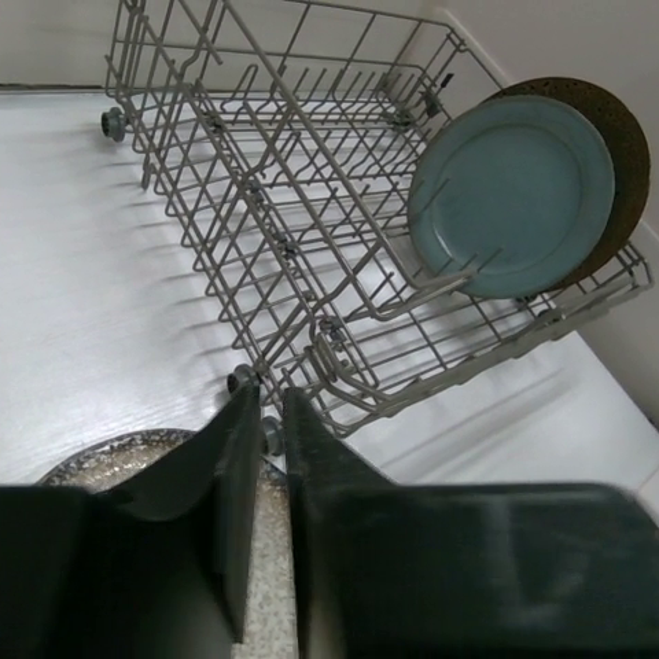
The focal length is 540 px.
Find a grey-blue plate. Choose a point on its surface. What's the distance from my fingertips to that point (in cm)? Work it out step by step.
Where the fingertips would meet: at (269, 396), depth ≈ 14.9 cm
Grey-blue plate: at (511, 195), depth ≈ 60.1 cm
Ahead = object depth - fingertip depth = 60.1 - 14.9 = 45.2 cm
Right of the fingertips ≈ 25.4 cm
Down from the fingertips ≈ -17.6 cm
Total distance = √(ahead² + right² + down²) = √(45.2² + 25.4² + (-17.6)²) = 54.8 cm
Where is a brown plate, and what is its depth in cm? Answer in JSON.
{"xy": [621, 131], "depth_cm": 53.7}
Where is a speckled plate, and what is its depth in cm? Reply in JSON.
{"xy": [109, 463], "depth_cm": 39.7}
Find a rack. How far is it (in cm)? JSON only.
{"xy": [352, 315], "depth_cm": 55.7}
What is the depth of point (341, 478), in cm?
8.2
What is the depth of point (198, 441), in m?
0.10
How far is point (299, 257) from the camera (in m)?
0.61
